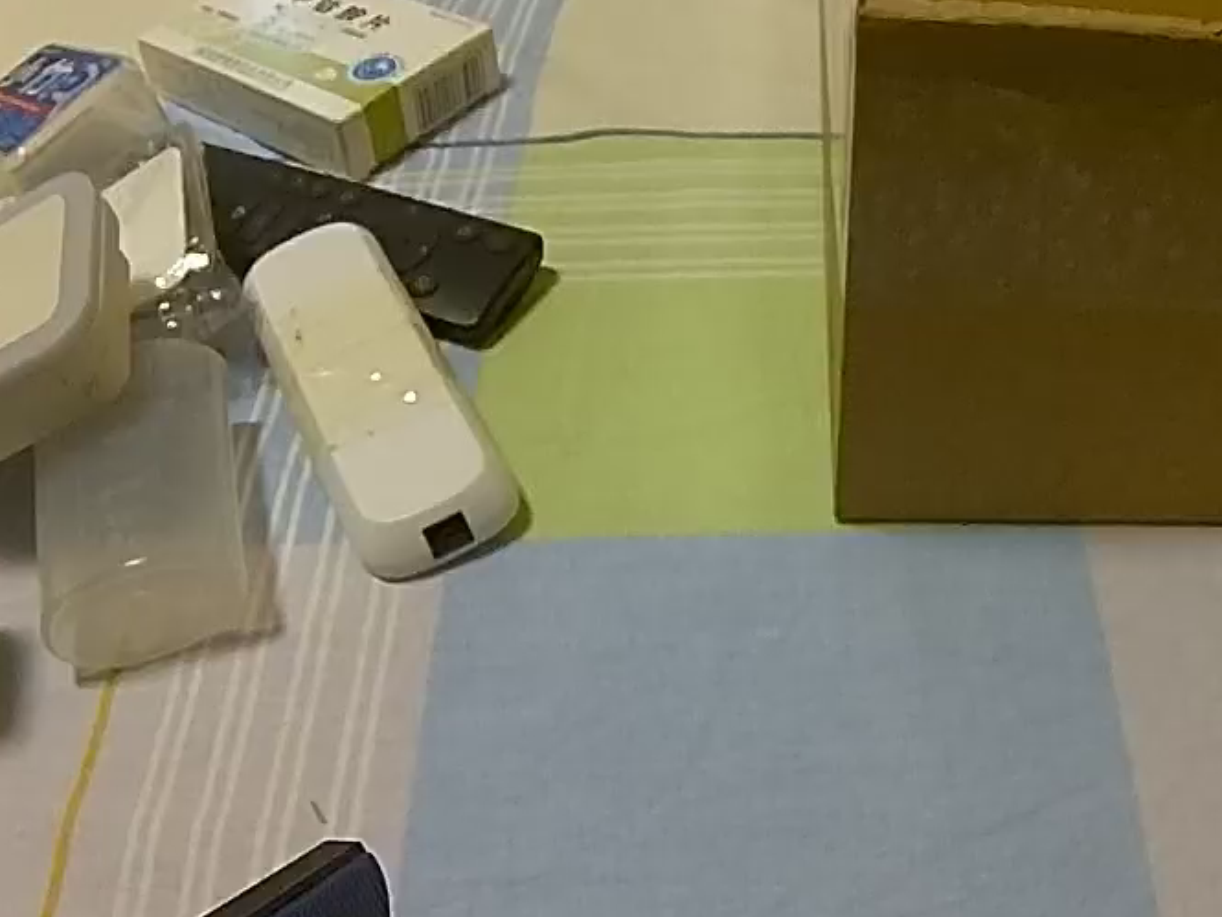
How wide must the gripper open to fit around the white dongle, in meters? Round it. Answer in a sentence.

My estimate is 0.04 meters.

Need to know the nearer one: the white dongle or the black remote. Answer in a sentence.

That would be the white dongle.

